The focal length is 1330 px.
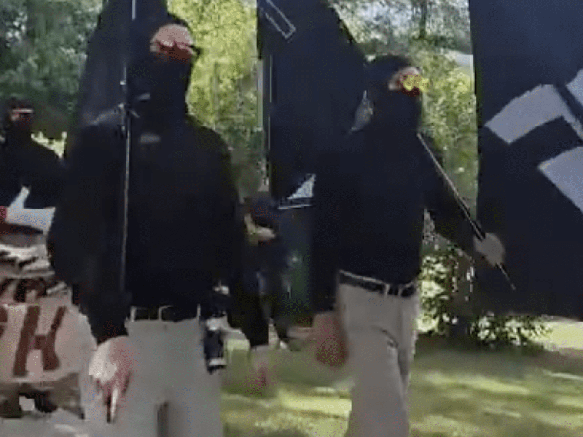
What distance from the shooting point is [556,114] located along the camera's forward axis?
360cm

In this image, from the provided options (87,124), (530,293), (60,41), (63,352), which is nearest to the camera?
(530,293)

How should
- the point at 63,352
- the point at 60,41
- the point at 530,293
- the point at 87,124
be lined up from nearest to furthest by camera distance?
the point at 530,293
the point at 87,124
the point at 63,352
the point at 60,41

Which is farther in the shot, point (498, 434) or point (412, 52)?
point (412, 52)

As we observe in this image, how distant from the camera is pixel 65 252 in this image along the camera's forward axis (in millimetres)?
4234

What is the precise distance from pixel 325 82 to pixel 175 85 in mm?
1681

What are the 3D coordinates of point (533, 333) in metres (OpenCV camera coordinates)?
(2.26, 1.08, 12.52)

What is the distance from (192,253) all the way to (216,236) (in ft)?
0.41

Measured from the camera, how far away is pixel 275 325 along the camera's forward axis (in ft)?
26.0

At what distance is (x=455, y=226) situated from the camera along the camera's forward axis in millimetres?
4992

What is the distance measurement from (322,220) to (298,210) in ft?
3.69

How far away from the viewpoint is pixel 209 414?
429cm

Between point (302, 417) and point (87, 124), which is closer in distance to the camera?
point (87, 124)

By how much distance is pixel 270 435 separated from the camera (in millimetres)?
7836

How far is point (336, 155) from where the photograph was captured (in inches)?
194

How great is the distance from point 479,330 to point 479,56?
8.77 meters

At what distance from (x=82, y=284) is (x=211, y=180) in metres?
0.53

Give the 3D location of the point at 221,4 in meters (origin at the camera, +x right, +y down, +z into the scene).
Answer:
(-0.71, -2.15, 13.22)

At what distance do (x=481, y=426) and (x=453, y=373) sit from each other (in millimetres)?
2268

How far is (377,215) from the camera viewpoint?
484cm

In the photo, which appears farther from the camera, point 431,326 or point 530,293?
point 431,326

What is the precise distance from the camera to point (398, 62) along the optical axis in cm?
489

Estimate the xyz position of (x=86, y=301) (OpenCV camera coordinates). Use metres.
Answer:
(-0.63, 0.25, 4.08)
